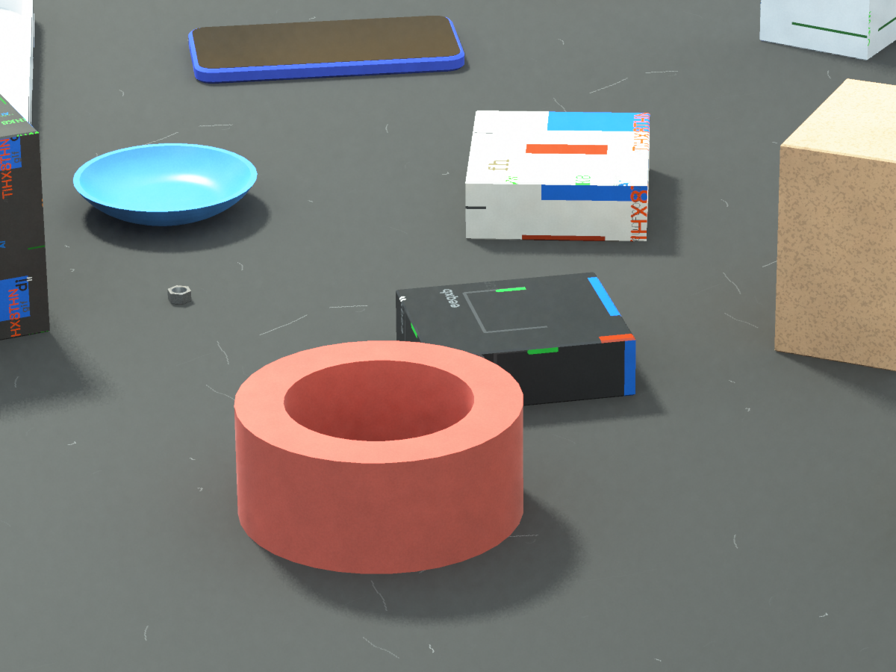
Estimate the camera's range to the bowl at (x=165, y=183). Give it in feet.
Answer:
Its depth is about 6.2 feet.
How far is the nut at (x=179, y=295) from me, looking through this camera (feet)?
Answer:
Estimated at 5.8 feet.
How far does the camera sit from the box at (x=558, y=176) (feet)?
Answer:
That's 6.0 feet.
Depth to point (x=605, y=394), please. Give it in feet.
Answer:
Point (x=605, y=394) sits about 5.5 feet away.
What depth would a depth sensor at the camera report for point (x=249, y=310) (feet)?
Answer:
Estimated at 5.8 feet.
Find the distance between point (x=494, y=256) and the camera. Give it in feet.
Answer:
The camera is 6.0 feet from point (x=494, y=256).
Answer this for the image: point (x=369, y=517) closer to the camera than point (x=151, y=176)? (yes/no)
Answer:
yes
